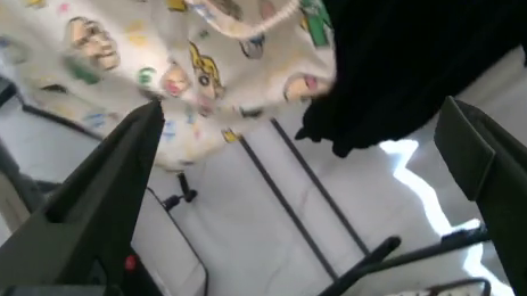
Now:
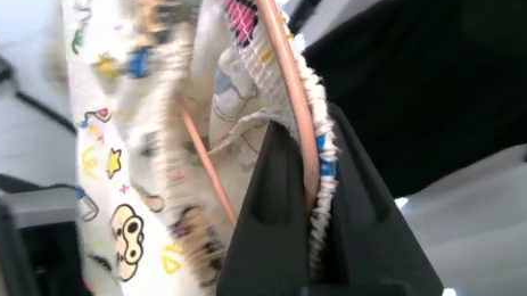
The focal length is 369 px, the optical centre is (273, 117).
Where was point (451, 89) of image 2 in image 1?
[434, 1]
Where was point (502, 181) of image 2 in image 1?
[510, 99]
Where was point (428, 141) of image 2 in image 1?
[424, 62]
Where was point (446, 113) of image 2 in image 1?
[435, 27]
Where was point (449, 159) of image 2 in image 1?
[448, 77]
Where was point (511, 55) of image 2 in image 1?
out of view
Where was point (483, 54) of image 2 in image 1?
out of view
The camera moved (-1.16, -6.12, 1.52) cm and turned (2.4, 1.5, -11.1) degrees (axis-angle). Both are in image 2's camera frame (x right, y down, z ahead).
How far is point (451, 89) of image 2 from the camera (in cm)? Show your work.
In image 1: (434, 1)
Lens distortion: small
Without the rotation = (434, 1) rotated by (-2.4, -1.5, 11.1) degrees = (438, 50)
Shift in y = 50 - 89 = -39 px
Pixels from centre = 50 - 117 = -67 px
Depth = (focal length * move down - pixels from centre * move ahead) / shift = (369 * (-6.12) - (-67) * 1.52) / (-39) = (-2258.28 - (-101.84)) / (-39) = -2156.44 / (-39) = 55.3 cm
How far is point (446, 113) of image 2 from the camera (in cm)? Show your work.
In image 1: (435, 27)
Lens distortion: small
Without the rotation = (435, 27) rotated by (-2.4, -1.5, 11.1) degrees = (435, 75)
Shift in y = 75 - 113 = -38 px
Pixels from centre = 75 - 117 = -42 px
Depth = (focal length * move down - pixels from centre * move ahead) / shift = (369 * (-6.12) - (-42) * 1.52) / (-38) = (-2258.28 - (-63.84)) / (-38) = -2194.44 / (-38) = 57.7 cm
